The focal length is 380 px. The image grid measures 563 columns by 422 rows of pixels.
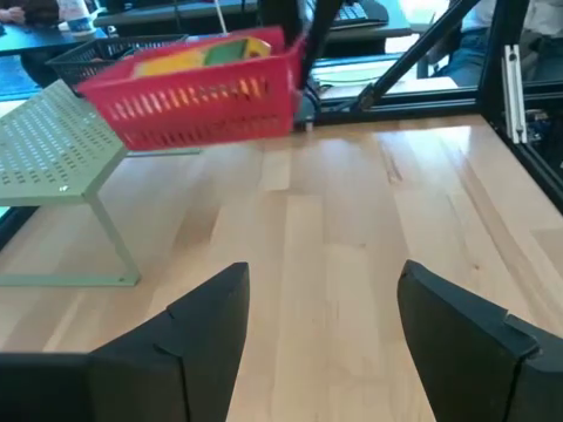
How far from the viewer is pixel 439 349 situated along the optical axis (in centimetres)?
8.1

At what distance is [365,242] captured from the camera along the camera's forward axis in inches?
17.53

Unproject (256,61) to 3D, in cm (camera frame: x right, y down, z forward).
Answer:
(-1.5, -9.1, 23.3)

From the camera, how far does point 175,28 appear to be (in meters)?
0.942

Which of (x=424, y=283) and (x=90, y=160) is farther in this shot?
(x=90, y=160)

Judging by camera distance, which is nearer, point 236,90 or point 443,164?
point 236,90

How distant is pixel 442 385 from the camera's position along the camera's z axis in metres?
0.080

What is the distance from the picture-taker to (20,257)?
1.624 ft

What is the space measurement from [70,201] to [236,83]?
0.205 meters

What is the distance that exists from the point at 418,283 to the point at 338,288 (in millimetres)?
314

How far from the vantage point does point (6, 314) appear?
42.0 centimetres

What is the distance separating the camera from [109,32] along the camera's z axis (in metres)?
1.007

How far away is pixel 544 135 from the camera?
26.27 inches

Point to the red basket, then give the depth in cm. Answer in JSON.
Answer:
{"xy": [202, 81], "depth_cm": 24.6}

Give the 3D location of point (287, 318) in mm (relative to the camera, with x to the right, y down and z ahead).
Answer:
(7, 107, 376)

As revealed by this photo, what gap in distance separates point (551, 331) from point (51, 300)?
513 mm

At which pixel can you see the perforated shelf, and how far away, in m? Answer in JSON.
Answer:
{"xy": [20, 158], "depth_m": 0.409}

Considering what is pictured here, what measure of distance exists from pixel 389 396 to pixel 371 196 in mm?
271

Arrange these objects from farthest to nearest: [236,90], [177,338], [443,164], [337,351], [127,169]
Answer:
1. [127,169]
2. [443,164]
3. [337,351]
4. [236,90]
5. [177,338]
